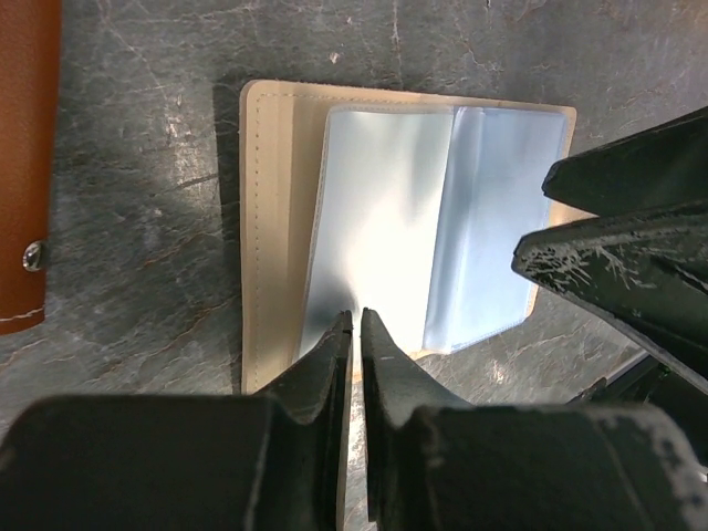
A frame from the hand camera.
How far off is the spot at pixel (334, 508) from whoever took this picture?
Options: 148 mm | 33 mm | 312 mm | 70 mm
70 mm

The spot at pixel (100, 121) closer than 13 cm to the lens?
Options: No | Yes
Yes

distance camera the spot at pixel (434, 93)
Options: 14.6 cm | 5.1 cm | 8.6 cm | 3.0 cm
14.6 cm

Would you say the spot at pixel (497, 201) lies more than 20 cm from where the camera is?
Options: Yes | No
No

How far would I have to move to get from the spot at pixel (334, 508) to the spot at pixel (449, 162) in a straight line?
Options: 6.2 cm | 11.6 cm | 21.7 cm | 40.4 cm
11.6 cm

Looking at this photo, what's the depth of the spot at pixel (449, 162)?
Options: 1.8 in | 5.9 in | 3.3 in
5.9 in

